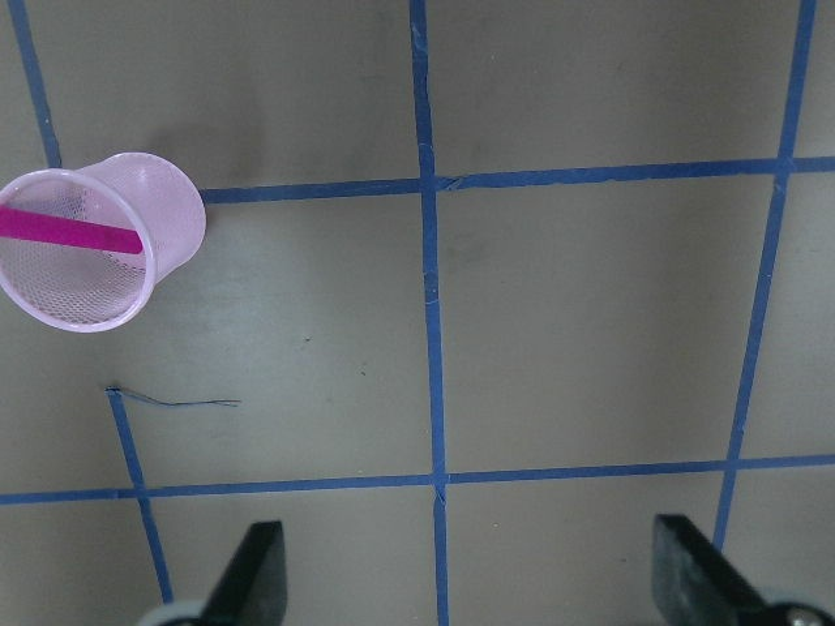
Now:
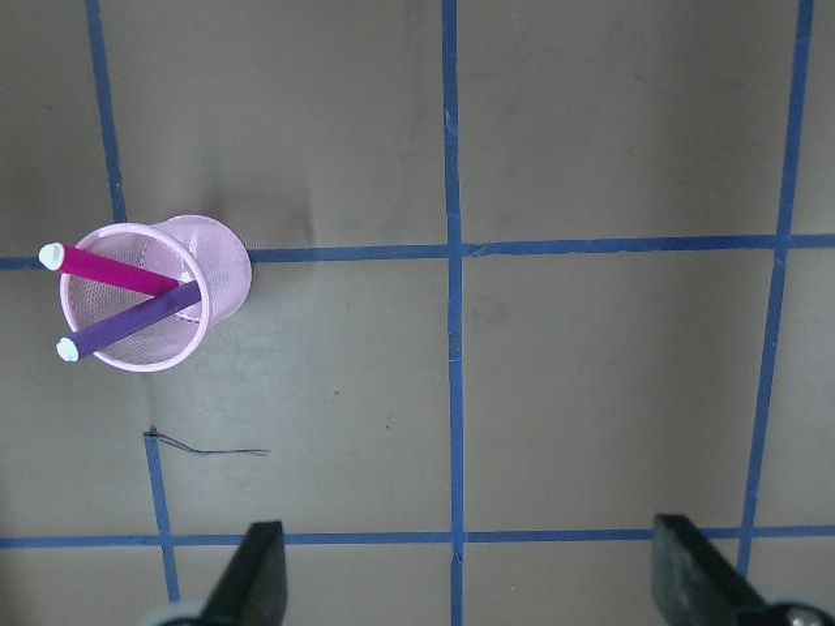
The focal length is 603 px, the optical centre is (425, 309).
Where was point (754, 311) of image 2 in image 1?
[750, 241]
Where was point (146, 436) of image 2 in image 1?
[109, 391]
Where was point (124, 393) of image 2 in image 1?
[81, 347]
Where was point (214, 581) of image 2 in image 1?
[195, 529]
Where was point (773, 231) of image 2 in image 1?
[774, 154]
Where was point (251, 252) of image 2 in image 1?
[204, 193]
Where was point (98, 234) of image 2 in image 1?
[18, 184]
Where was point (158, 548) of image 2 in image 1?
[134, 500]
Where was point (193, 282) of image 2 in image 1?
[134, 232]
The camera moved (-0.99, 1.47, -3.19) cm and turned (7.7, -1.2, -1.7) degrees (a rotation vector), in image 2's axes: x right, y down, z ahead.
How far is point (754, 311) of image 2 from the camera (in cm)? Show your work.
In image 1: (750, 241)
Lens distortion: small
With the camera's turn undone = (750, 241) rotated by (-7.7, 1.2, 1.7) degrees = (765, 332)
Shift in y = 332 - 311 = 21 px
Pixels from centre = 332 - 309 = 23 px
Depth = (focal length * move down - pixels from centre * move ahead) / shift = (603 * 1.47 - 23 * (-3.19)) / 21 = (886.41 - (-73.37)) / 21 = 959.78 / 21 = 45.7 cm
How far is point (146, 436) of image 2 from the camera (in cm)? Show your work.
In image 1: (109, 391)
Lens distortion: small
With the camera's turn undone = (109, 391) rotated by (-7.7, 1.2, 1.7) degrees = (113, 465)
Shift in x = 113 - 146 = -33 px
Pixels from centre = 113 - 425 = -312 px
Depth = (focal length * move right - pixels from centre * move ahead) / shift = (603 * (-0.99) - (-312) * (-3.19)) / (-33) = (-596.97 - 995.28) / (-33) = -1592.25 / (-33) = 48.2 cm
